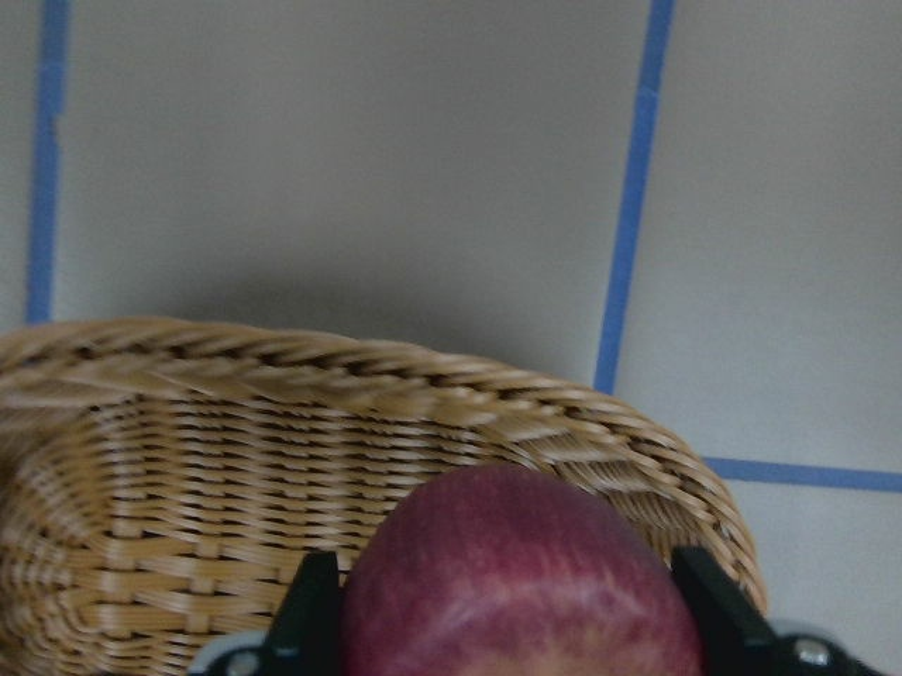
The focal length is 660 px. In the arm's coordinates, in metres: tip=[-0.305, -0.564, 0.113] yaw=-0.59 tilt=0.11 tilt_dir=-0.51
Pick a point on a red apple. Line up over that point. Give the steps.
Red apple: at (502, 571)
Going straight down, the gripper lands at: (502, 573)
Offset right in the picture ≈ -0.005 m
Offset up in the picture ≈ 0.015 m
Picture right, in the arm's axes = (cos(yaw), sin(yaw)) = (cos(-0.59), sin(-0.59)) = (0.831, -0.556)
Picture up, in the arm's axes = (-sin(yaw), cos(yaw)) = (0.556, 0.831)
Move = offset right × picture right + offset up × picture up = -0.005 × (0.831, -0.556) + 0.015 × (0.556, 0.831) = (0.004, 0.015) m
Target = tip + move = (-0.305, -0.564) + (0.004, 0.015) = (-0.301, -0.549) m
Distance to move = √(0.004² + 0.015²) = 0.016 m
Lined up before moving (within 0.02 m)? 0.016 < 0.02, so yes
